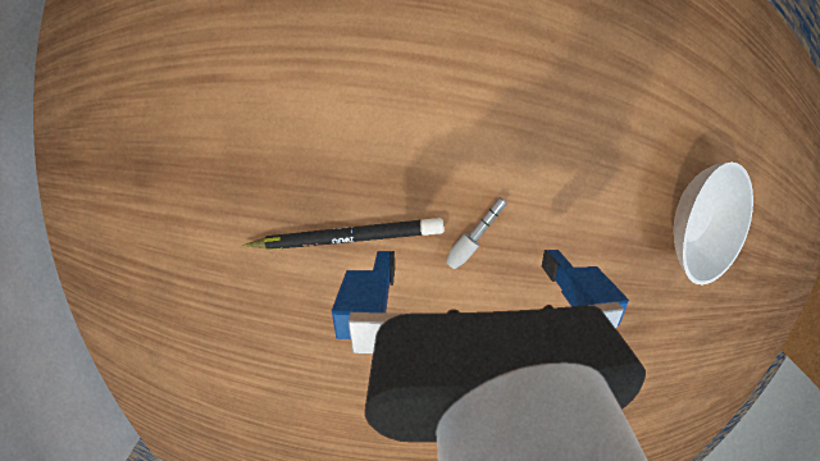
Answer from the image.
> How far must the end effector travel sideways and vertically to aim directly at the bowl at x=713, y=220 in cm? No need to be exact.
22 cm to the right, 1 cm up
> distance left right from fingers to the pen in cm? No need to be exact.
7 cm to the left
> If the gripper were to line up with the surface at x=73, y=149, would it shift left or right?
Left
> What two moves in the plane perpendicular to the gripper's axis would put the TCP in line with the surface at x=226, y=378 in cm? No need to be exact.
21 cm to the left, 15 cm down
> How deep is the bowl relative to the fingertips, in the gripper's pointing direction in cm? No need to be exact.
3 cm
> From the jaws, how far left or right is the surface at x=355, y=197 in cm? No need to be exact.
6 cm to the left
